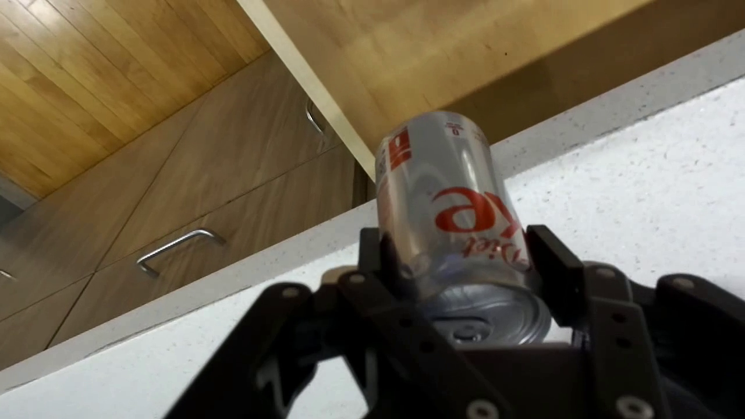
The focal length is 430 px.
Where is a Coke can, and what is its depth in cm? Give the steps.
Location: (449, 222)
Edges: (397, 256), (516, 215)
Size in pixels = √((516 − 397)² + (256 − 215)²) = 126 px
Physical size ≈ 4.5 cm
Distance = focal length × physical size ÷ size in pixels = 430 × 4.5 ÷ 126 = 15.4 cm
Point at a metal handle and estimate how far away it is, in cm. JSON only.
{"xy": [200, 231], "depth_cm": 43.3}
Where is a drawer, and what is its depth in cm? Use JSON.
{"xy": [304, 198], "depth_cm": 42.7}
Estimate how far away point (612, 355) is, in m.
0.085
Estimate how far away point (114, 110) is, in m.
1.156
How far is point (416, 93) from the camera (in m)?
0.368
